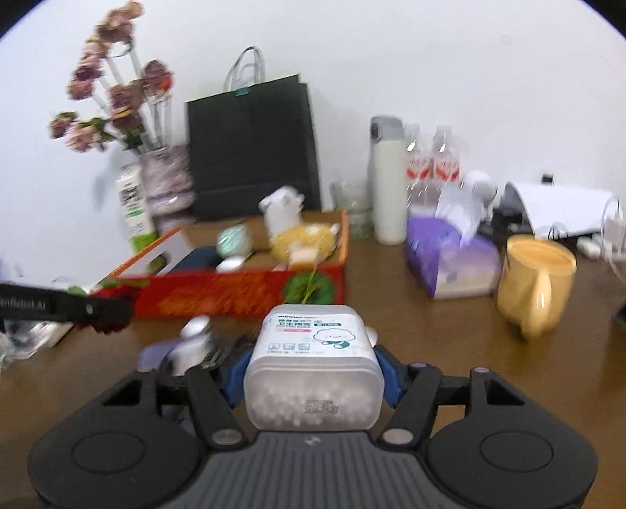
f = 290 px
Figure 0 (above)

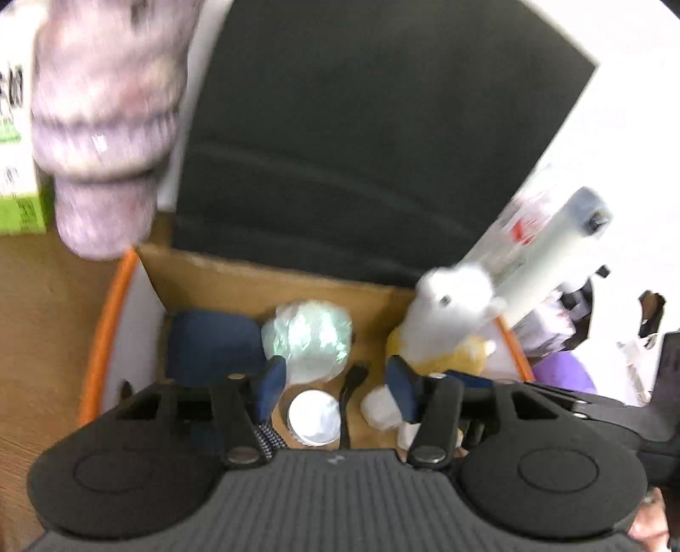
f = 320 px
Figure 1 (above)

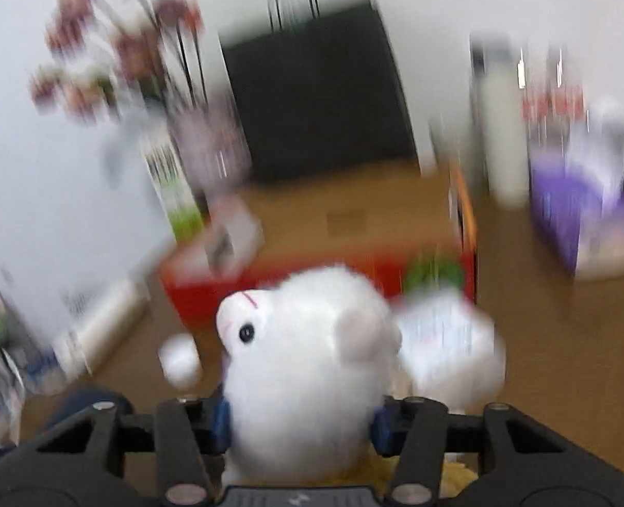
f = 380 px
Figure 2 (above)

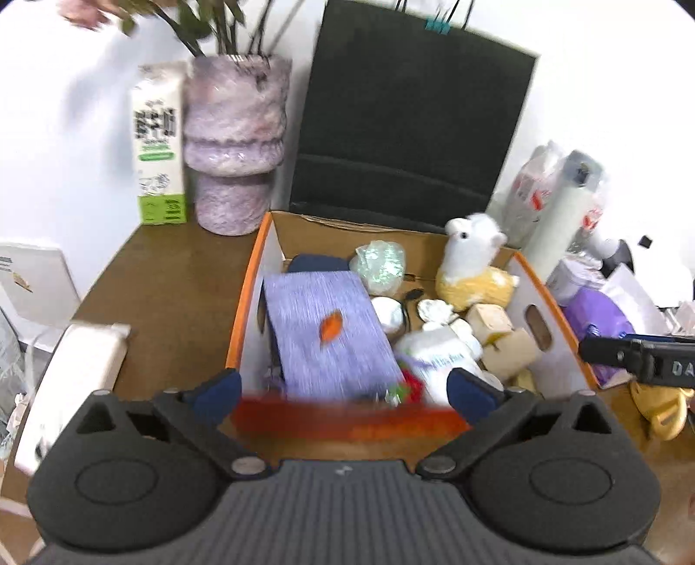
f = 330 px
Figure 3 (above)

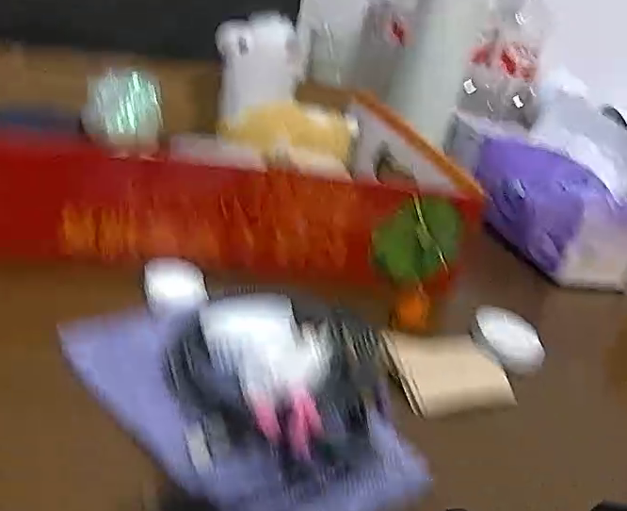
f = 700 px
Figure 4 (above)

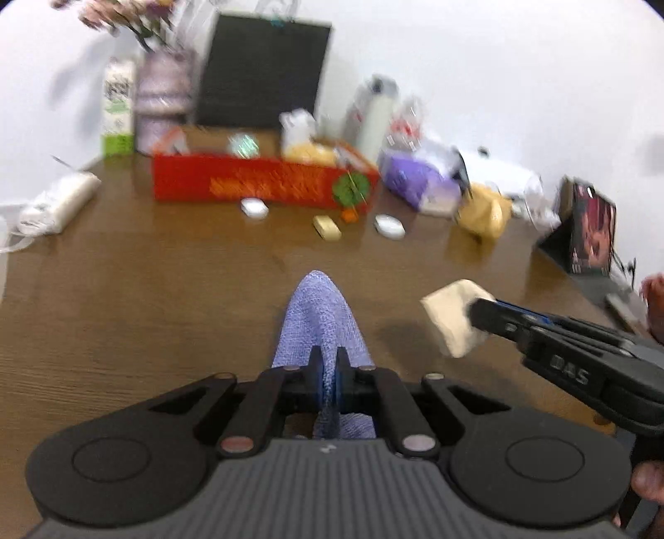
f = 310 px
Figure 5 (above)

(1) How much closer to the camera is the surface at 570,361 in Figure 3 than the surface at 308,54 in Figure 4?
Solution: 370 millimeters.
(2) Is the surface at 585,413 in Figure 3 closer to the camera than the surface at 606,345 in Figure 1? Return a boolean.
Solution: True
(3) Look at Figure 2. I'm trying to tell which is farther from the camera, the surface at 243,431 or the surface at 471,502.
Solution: The surface at 243,431.
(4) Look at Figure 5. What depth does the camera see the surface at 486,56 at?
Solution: 638 millimeters.
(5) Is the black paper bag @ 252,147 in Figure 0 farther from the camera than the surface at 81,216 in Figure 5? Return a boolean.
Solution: True
